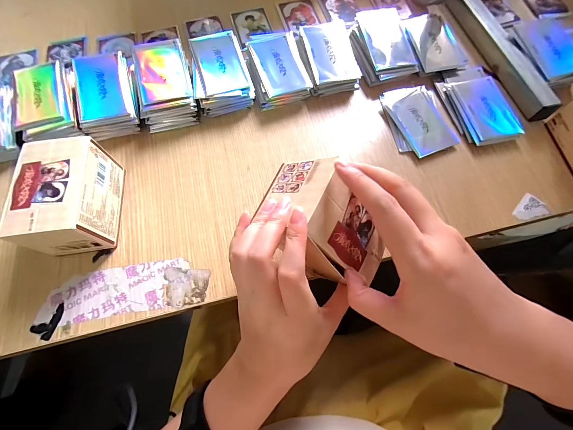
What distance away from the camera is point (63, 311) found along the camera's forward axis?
0.275 meters

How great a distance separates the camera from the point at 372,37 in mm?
382

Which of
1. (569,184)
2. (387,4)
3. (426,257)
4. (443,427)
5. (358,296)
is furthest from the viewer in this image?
(387,4)

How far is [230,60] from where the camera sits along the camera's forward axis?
0.362 m

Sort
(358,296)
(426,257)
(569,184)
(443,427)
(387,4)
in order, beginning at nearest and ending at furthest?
(426,257) → (358,296) → (569,184) → (443,427) → (387,4)

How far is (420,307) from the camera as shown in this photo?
0.530 ft

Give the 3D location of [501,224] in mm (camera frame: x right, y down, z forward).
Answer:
(239, 10, 304)

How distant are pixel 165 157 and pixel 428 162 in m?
0.328

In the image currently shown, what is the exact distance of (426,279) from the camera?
15.2cm

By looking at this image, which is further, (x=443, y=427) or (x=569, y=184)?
(x=443, y=427)

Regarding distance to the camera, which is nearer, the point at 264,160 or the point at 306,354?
the point at 306,354

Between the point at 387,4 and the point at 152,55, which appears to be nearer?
the point at 152,55

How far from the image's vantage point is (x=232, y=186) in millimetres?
327

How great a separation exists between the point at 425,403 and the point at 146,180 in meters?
0.459

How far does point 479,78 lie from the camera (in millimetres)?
369

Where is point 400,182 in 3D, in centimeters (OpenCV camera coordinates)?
(7.6, -2.1, 18.3)

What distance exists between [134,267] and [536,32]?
0.594 metres

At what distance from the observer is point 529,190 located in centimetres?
32.2

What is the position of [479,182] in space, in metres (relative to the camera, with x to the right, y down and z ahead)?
(0.228, -0.039, 0.324)

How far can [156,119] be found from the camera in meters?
0.344

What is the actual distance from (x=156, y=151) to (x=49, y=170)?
0.375 feet

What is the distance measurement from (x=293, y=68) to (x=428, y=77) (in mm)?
190

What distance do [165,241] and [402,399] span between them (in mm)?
360
